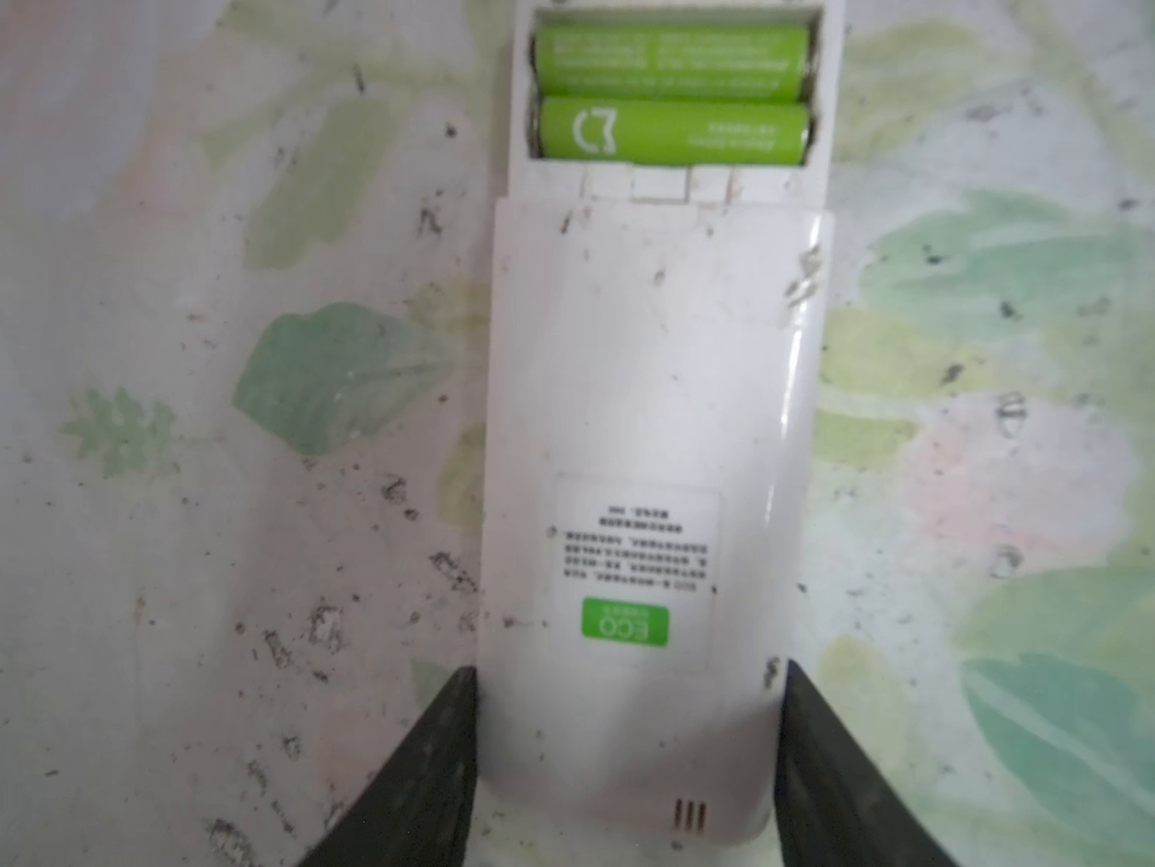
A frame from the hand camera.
how big is the light green battery at (626, 131) lengthwise
Round it. Reply in plain English.
Somewhere around 4 cm.
At what distance from the camera does the light green battery at (626, 131) appear? Round it. Reply in plain English.
8 cm.
